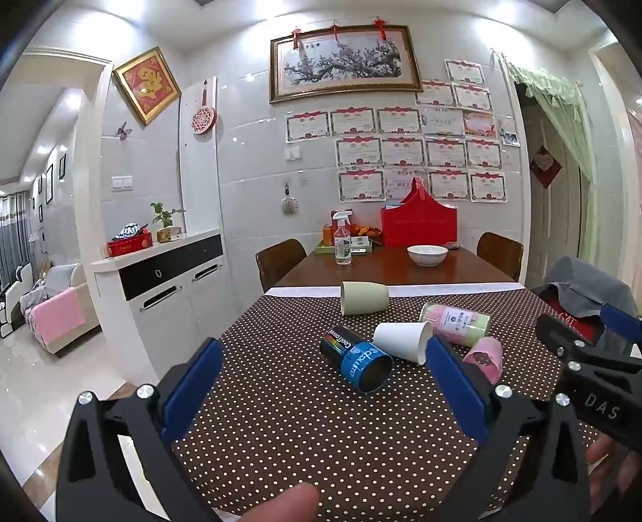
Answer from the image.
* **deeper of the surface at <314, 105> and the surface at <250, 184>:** The surface at <250, 184>.
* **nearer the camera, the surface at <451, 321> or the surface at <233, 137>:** The surface at <451, 321>.
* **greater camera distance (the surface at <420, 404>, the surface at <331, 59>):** The surface at <331, 59>.
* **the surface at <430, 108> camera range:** 1.182 m.
